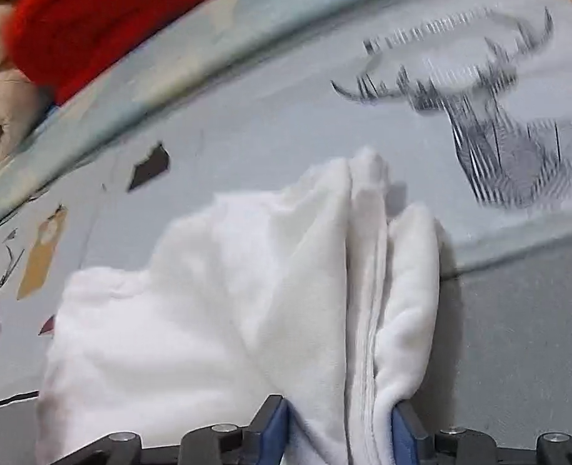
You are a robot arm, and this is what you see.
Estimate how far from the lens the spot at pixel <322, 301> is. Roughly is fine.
170mm

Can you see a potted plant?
no

